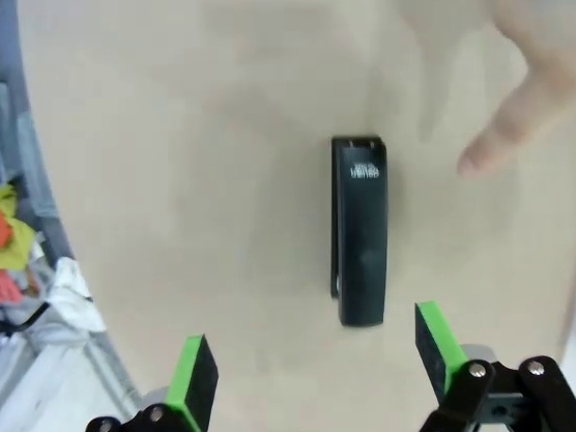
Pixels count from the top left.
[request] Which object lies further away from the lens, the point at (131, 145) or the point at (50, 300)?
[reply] point at (50, 300)
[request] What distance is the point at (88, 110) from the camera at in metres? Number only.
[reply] 0.234
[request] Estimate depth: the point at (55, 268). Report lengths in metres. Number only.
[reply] 1.291
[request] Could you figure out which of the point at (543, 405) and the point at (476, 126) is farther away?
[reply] point at (476, 126)
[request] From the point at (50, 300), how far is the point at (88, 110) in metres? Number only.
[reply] 1.393
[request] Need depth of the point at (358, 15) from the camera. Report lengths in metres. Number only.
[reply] 0.211
